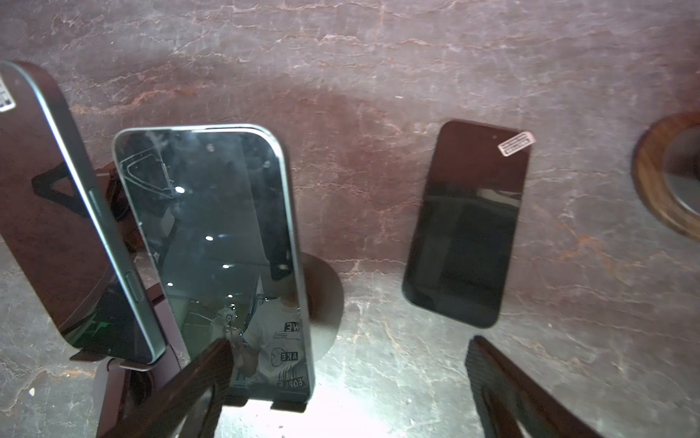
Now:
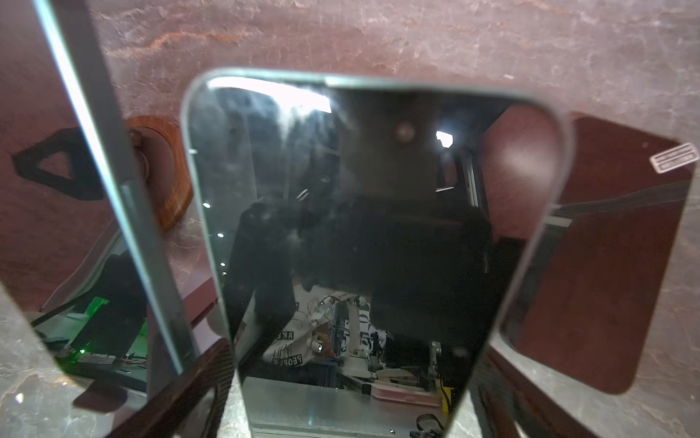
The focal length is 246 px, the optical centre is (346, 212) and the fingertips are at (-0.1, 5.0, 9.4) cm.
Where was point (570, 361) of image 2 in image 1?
[453, 308]
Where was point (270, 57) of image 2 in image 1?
[222, 101]
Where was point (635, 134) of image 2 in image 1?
[487, 129]
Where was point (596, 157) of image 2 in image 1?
[461, 150]
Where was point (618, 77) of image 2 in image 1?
[479, 88]
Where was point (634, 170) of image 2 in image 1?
[487, 156]
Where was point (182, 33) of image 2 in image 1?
[155, 91]
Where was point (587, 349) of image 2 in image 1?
[464, 296]
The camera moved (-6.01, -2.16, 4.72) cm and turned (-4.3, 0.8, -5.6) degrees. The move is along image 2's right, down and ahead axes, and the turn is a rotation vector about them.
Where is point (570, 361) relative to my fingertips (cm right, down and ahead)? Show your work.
In image 1: (453, 308)
Lens distortion: small
With the camera's turn undone = (453, 308) rotated by (4.3, -0.8, 5.6) degrees = (437, 296)
Parallax in x = 437 - 570 = -133 px
Pixels from centre = 437 - 346 = 91 px
Depth = (focal length × move right - pixels from centre × move ahead) / parallax = (246 × (-6.01) - 91 × 4.72) / (-133) = (-1478.46 - 429.52) / (-133) = -1907.98 / (-133) = 14.3 cm
Right of the camera ≈ 13.1 cm
Down from the camera ≈ 8.1 cm
Offset = (right, down, depth) - fingertips = (13.1, 8.1, 14.3) - (-0.1, 5.0, 9.4) = (13.2, 3.1, 4.9) cm
If I closed now, would that point be between the fingertips? no
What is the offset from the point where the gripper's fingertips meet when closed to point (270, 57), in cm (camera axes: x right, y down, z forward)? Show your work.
In image 1: (222, 101)
Lens distortion: small
With the camera's turn undone = (222, 101) rotated by (4.3, -0.8, 5.6) degrees = (226, 65)
Parallax in x = 226 - 270 = -44 px
Pixels from centre = 226 - 346 = -120 px
Depth = (focal length × move right - pixels from centre × move ahead) / parallax = (246 × (-6.01) - (-120) × 4.72) / (-44) = (-1478.46 - (-566.4)) / (-44) = -912.06 / (-44) = 20.7 cm
Right of the camera ≈ -6.4 cm
Down from the camera ≈ -12.2 cm
Offset = (right, down, depth) - fingertips = (-6.4, -12.2, 20.7) - (-0.1, 5.0, 9.4) = (-6.3, -17.2, 11.3) cm
If I closed now, would that point be between the fingertips? no
